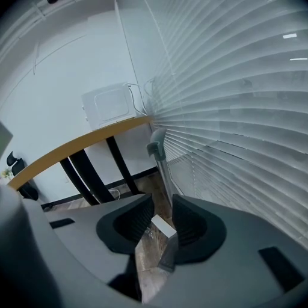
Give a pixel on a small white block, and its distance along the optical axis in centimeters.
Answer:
(164, 226), 57.8 centimeters

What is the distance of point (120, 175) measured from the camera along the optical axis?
1138 millimetres

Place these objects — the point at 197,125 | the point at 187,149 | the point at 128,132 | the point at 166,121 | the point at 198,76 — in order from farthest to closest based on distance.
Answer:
the point at 128,132, the point at 166,121, the point at 187,149, the point at 197,125, the point at 198,76

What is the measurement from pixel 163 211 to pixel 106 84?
1302mm

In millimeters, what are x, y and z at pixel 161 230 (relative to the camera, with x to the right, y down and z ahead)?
(43, 571, 560)

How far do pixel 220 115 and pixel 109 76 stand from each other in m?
1.081

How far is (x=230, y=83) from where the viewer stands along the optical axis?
0.293ft

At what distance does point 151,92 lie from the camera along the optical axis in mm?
456

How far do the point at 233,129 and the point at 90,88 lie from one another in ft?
3.887

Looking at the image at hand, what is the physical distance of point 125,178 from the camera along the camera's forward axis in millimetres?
844

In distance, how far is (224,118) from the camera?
13.0cm

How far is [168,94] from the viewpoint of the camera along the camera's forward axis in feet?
0.970

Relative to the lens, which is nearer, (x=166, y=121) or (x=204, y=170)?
(x=204, y=170)

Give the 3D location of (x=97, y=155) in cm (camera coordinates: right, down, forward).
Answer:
(-66.7, 1.1, 98.6)

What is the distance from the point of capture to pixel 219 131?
152mm

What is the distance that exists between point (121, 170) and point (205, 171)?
2.385 feet

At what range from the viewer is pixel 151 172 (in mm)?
1249

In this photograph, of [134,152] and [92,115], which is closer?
[92,115]
